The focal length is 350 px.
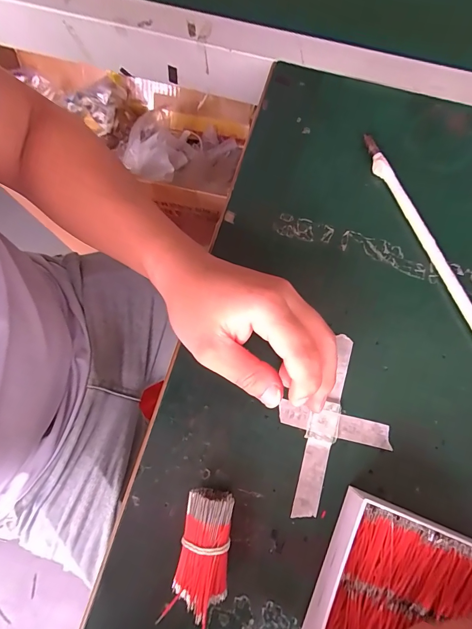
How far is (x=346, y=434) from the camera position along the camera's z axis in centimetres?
26.6

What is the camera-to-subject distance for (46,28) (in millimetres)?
414

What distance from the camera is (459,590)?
21.4 centimetres

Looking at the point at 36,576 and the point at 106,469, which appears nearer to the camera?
the point at 106,469

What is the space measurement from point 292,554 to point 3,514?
33.3 cm

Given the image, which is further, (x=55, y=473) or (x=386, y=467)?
(x=55, y=473)

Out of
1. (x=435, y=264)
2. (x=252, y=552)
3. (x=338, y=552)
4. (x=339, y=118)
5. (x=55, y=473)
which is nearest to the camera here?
(x=338, y=552)

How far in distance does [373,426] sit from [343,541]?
0.08 m

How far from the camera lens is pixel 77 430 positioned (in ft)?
1.30

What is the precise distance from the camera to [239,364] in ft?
0.76

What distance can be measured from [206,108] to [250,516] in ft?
2.16

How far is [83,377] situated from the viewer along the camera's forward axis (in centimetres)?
39.4

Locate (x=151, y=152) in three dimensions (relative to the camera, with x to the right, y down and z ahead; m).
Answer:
(-0.132, -0.255, 0.578)

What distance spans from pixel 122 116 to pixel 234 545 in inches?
27.35

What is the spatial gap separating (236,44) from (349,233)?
23.0cm

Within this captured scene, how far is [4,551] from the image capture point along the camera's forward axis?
979mm

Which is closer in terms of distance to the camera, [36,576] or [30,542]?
[30,542]

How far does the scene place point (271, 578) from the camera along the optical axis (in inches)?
9.57

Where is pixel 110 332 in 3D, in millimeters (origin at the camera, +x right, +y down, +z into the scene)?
(-152, 23, 439)

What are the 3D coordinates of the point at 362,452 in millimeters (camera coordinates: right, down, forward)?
(97, 106, 262)

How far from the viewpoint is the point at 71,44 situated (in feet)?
1.38

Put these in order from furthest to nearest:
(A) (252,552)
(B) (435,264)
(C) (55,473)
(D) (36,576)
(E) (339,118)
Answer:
(D) (36,576) > (C) (55,473) > (E) (339,118) > (B) (435,264) > (A) (252,552)

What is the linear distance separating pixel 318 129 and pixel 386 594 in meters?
0.37
